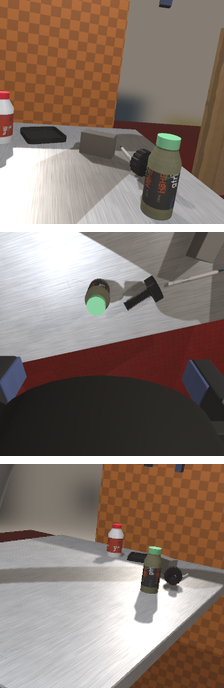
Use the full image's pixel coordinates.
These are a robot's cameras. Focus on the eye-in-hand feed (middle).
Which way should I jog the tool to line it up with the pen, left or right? Right
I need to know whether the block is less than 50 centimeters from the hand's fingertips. Yes
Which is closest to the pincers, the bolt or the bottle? The bottle
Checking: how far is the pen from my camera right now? 34 centimeters
